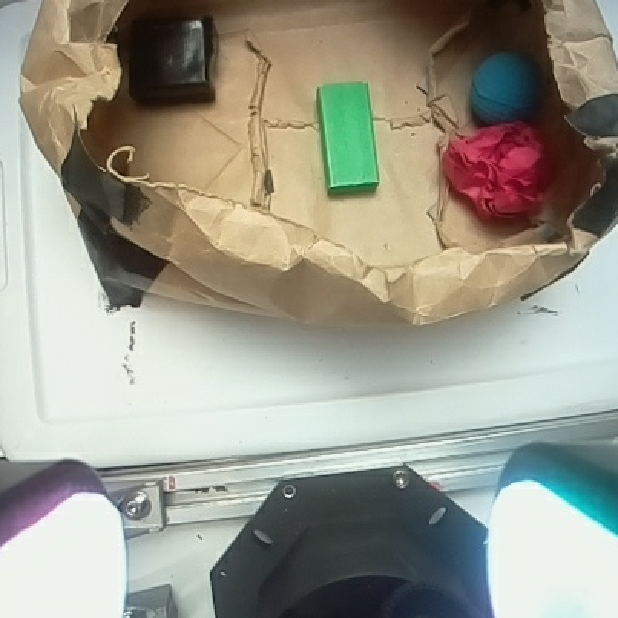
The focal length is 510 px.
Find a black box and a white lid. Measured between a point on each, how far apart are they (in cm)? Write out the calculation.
Black box: at (172, 59), depth ≈ 28.7 cm
White lid: at (330, 384), depth ≈ 28.4 cm
Gap in the image plane ≈ 20.7 cm
Depth gap = 28.7 - 28.4 = 0.3 cm
Total distance = sqrt(gap in the image plane^2 + depth gap^2) = sqrt(20.7^2 + 0.3^2) = 20.7 cm
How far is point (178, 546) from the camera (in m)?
0.28
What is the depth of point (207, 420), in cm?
28.6
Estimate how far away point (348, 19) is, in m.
0.30
